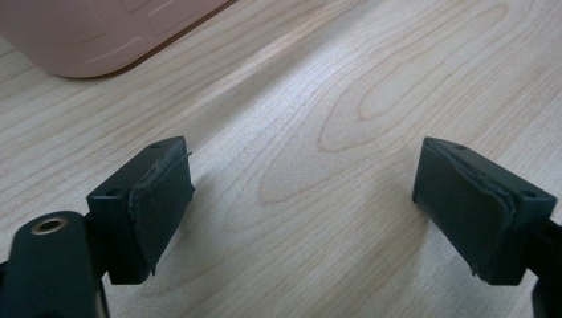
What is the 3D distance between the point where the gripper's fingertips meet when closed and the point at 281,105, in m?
0.026

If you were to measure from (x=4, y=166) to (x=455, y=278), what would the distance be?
0.162 metres

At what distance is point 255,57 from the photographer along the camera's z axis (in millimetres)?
127

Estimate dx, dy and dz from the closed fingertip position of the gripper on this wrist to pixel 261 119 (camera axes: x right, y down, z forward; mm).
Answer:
(-18, -17, 2)

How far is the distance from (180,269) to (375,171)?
75 mm

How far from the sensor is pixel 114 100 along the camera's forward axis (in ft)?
0.386

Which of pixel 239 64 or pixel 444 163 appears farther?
pixel 239 64

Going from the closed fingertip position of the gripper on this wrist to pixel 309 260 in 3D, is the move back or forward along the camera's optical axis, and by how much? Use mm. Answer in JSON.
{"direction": "back", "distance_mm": 19}

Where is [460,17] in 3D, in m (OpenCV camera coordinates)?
(0.087, -0.069, 0.139)

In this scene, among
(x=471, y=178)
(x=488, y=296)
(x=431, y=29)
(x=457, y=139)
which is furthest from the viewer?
(x=431, y=29)

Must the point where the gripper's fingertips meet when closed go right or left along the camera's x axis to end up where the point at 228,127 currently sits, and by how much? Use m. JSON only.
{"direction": "left", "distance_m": 0.030}

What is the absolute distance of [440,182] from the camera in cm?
7.7

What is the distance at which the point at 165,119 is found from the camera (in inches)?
4.48

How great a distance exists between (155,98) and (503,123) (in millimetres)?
141

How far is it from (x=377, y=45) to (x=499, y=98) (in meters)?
0.056

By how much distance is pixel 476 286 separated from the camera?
0.295 ft

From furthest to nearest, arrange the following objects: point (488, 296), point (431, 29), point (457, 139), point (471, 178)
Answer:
point (431, 29)
point (457, 139)
point (488, 296)
point (471, 178)

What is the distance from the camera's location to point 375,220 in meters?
0.098

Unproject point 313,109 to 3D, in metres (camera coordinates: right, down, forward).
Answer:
(0.013, -0.020, 0.116)

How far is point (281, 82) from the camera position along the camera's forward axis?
0.398ft

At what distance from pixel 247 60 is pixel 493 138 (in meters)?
0.105

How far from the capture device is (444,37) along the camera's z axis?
5.25 inches

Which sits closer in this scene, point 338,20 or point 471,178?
point 471,178

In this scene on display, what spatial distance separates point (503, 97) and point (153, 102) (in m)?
0.145

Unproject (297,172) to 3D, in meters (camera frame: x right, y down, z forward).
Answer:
(0.006, 0.005, 0.105)

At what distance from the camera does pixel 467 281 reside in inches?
3.56
